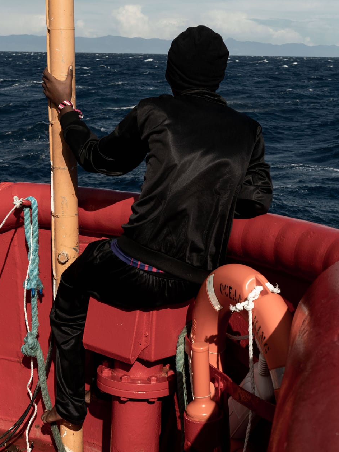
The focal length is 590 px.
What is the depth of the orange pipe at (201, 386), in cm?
223.6
